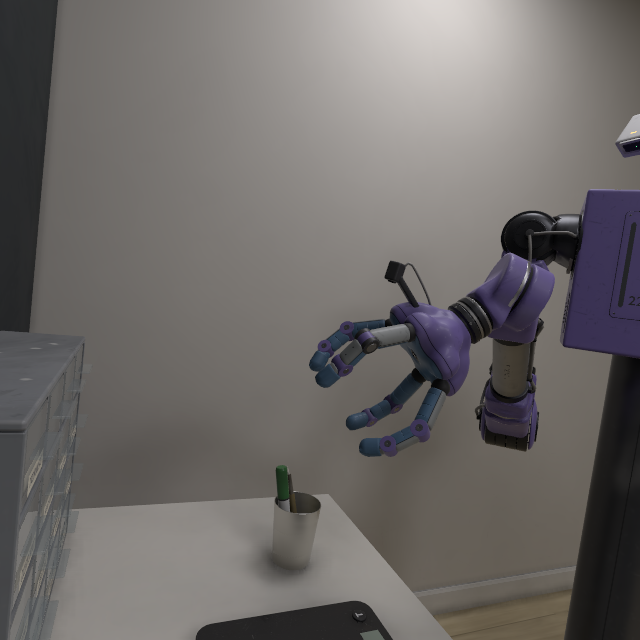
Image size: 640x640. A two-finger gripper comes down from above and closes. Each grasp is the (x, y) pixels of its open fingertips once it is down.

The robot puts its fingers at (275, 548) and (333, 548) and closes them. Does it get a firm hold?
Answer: No

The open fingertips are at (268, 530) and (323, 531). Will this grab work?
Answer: Yes

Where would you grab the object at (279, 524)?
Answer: [[264, 527], [324, 533]]

